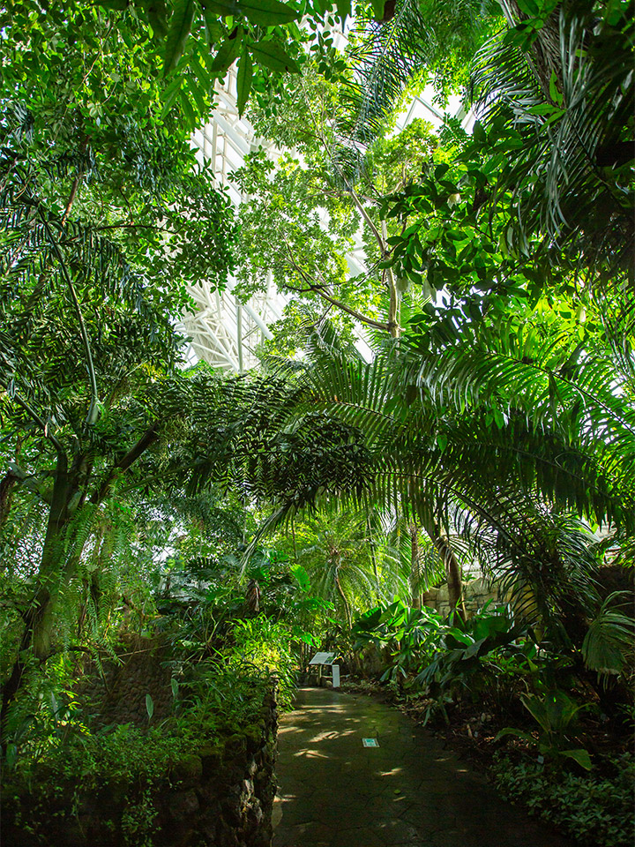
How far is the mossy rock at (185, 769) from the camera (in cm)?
250.8
